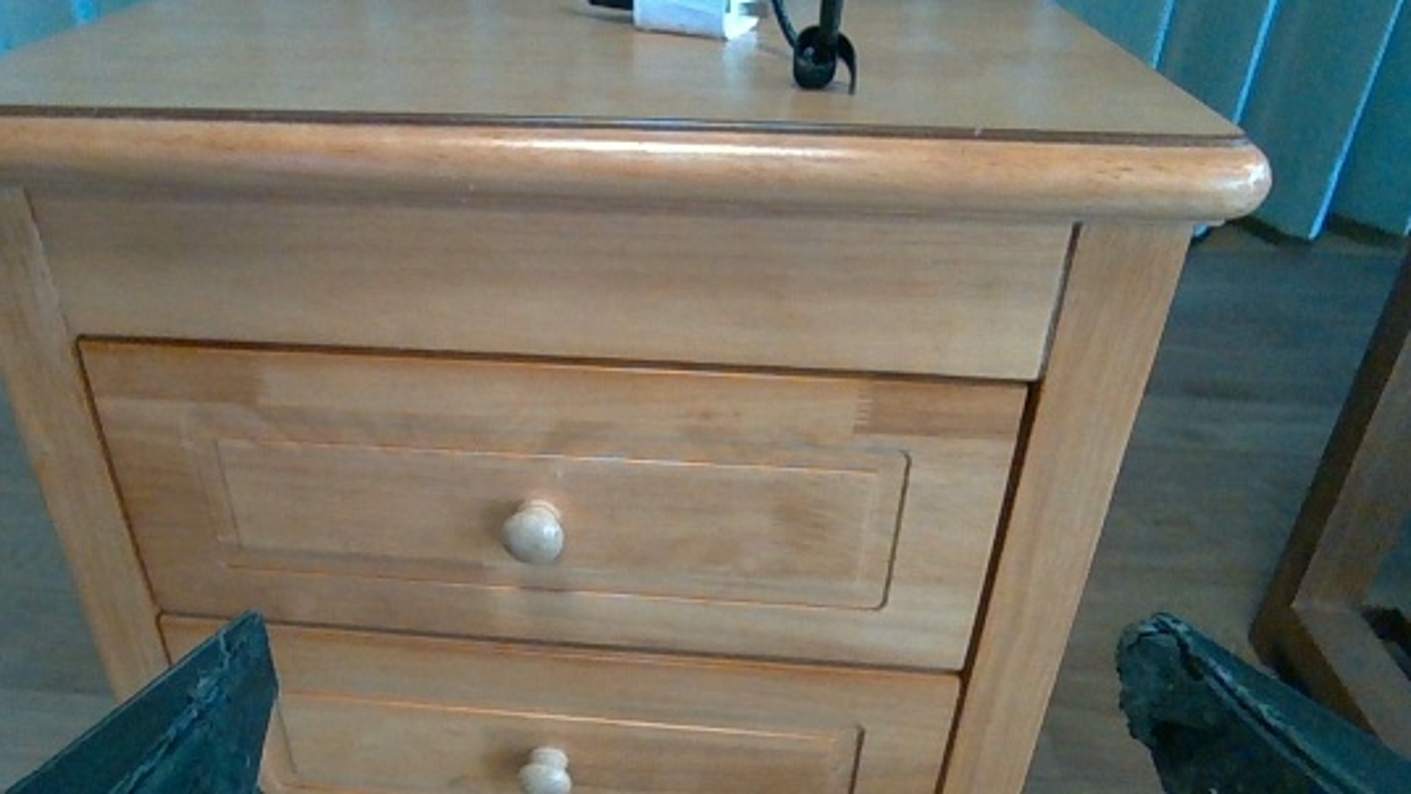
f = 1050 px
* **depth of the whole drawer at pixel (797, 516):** 17.2 inches
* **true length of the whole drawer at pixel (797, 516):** 15.0 inches
